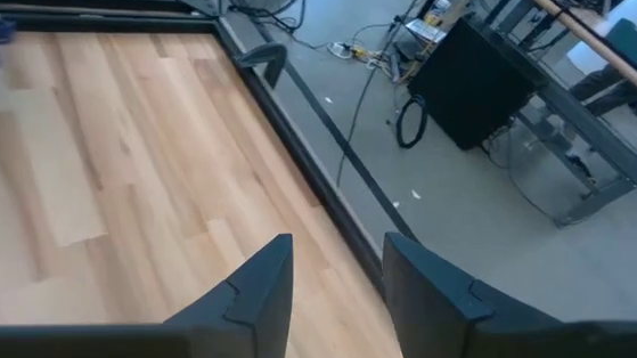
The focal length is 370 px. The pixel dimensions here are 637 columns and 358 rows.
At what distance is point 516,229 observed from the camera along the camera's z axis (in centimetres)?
218.4

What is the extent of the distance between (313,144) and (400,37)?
5.014 feet

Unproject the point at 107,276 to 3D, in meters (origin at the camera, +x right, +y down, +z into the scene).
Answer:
(-0.195, 0.090, 0.332)

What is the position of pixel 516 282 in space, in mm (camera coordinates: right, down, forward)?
(1014, 529, 1918)

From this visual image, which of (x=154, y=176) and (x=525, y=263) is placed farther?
(x=525, y=263)

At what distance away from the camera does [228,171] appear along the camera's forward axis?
46.3 cm

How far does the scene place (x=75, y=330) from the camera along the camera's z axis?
1.36 inches

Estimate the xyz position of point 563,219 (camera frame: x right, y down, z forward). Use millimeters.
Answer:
(1543, 256, 2373)

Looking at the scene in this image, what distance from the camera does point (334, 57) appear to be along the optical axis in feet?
8.097

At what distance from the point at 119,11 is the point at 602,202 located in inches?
104.47

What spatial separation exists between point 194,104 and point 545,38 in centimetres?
313.5

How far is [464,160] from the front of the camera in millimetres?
2380

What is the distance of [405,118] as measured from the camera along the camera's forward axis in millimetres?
2257

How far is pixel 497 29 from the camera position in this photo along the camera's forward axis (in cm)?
241.2

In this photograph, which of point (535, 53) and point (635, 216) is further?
point (635, 216)

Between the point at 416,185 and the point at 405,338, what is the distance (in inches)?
78.98

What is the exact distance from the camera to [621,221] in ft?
9.205

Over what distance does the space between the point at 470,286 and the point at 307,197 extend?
42.3 centimetres

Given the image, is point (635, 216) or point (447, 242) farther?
point (635, 216)

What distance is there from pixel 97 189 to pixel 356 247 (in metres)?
0.302

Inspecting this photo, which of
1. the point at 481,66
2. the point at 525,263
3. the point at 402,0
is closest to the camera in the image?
the point at 525,263

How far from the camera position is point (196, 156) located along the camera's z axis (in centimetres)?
45.5

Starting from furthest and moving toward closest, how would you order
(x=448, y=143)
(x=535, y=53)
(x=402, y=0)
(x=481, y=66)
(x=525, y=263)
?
(x=402, y=0) > (x=535, y=53) > (x=448, y=143) > (x=481, y=66) > (x=525, y=263)
